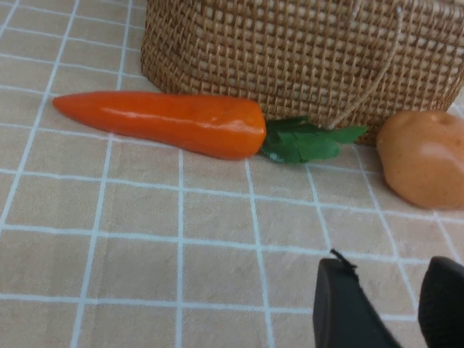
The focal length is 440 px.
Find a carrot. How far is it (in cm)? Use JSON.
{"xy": [215, 126], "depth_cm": 29.7}
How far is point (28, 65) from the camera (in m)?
0.35
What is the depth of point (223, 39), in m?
0.29
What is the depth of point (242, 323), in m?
0.24
